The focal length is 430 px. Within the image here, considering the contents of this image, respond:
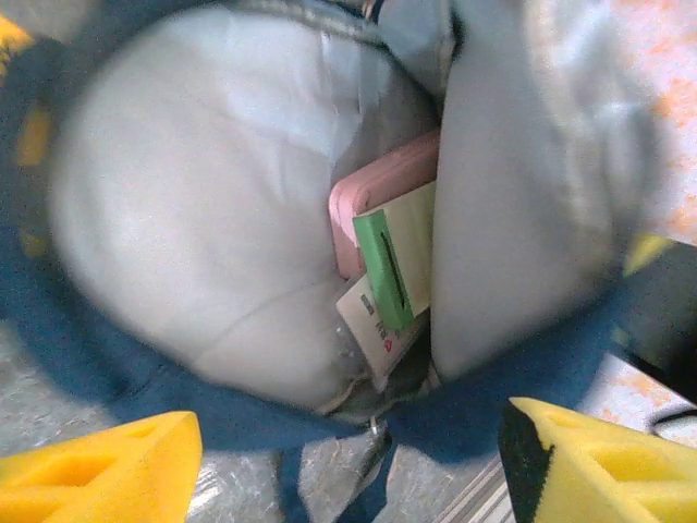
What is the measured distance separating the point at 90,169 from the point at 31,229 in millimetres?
44

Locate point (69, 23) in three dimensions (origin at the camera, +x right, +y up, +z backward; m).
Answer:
(-0.162, 0.142, -0.252)

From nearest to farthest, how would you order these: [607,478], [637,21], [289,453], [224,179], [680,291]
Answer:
[607,478] < [680,291] < [224,179] < [289,453] < [637,21]

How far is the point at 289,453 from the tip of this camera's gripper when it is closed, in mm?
268

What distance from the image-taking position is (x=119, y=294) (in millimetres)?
243

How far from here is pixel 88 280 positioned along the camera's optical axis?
235mm

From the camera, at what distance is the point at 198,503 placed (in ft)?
0.927

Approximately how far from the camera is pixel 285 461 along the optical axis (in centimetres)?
32.9

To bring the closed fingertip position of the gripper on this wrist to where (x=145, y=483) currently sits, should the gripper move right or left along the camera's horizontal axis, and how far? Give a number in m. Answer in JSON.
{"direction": "left", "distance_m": 0.034}

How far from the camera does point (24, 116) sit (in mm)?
220

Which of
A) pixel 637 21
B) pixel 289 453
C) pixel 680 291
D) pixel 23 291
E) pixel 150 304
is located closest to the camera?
pixel 680 291

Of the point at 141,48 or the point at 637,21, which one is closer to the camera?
the point at 141,48

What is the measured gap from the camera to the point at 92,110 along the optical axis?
0.791 ft

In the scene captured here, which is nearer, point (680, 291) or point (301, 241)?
point (680, 291)

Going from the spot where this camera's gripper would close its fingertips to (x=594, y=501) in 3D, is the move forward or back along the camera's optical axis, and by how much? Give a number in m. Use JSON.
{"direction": "back", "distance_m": 0.034}

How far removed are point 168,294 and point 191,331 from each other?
0.027 meters

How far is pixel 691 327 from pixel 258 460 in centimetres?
28.0

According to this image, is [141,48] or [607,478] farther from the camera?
[141,48]

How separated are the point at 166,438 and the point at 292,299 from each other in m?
0.221

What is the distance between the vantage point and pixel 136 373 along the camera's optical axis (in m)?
0.241

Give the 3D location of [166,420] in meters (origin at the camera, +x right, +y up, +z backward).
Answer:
(-0.035, -0.031, -0.083)

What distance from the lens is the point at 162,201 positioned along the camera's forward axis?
0.258m

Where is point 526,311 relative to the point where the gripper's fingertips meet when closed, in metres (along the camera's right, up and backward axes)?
(0.097, 0.009, -0.135)

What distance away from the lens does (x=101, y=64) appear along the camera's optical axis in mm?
247

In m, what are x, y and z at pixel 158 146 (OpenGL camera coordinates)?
(-0.113, 0.071, -0.260)

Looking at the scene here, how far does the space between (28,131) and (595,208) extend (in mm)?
287

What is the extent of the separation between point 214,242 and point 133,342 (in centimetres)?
7.7
